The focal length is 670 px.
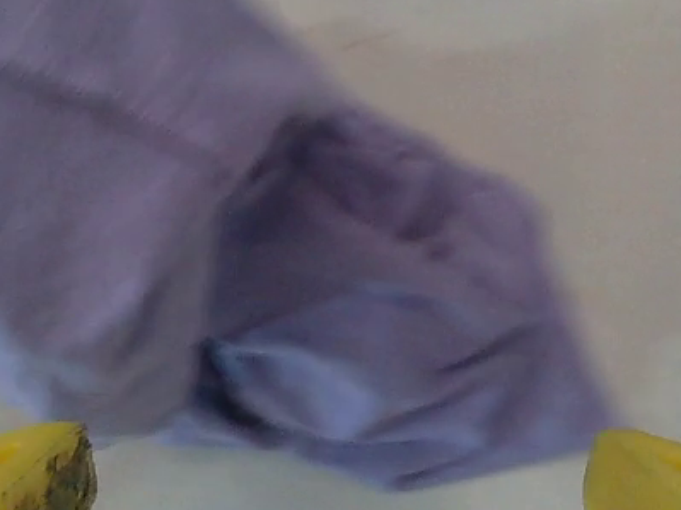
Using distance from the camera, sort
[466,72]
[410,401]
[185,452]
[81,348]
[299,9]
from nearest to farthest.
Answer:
1. [81,348]
2. [410,401]
3. [185,452]
4. [466,72]
5. [299,9]

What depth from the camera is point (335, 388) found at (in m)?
0.29

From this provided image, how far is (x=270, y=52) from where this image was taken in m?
0.17

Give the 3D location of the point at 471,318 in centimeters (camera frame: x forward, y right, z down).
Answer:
(31.4, 6.1, 2.9)

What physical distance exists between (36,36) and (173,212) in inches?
1.82

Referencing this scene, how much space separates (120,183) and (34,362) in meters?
0.04

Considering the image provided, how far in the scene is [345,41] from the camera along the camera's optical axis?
0.50m

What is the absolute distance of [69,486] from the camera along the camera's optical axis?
8.9 centimetres

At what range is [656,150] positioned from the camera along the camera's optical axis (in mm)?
383

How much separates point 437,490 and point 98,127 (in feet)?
0.77

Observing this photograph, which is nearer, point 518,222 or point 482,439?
point 482,439

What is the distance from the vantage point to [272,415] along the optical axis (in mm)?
314

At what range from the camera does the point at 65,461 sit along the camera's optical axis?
0.289 feet

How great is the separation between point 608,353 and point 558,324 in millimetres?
27

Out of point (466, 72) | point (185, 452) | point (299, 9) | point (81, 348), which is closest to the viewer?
point (81, 348)

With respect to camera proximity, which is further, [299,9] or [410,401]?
[299,9]

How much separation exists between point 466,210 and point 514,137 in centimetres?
6.8

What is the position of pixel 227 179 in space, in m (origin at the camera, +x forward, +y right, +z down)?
(0.153, -0.026, -0.017)

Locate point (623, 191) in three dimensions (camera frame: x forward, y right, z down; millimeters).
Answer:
(373, 158, -35)

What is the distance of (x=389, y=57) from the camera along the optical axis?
48.2 cm

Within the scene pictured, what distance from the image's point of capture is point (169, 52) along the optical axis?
148 millimetres

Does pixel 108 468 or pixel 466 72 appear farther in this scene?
pixel 466 72
